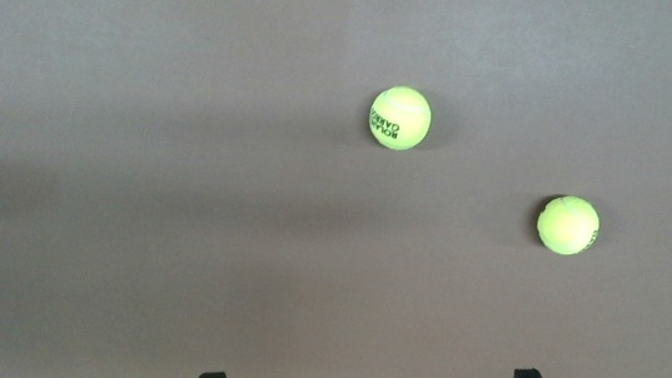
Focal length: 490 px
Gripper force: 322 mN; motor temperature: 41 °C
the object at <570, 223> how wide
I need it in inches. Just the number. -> 2.7
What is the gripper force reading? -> 322 mN
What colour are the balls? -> The balls are bright yellow-green.
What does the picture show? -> Two yellow-green tennis balls rest on a plain grey-brown surface, with two small dark tips at the bottom edge.
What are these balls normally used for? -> Playing tennis
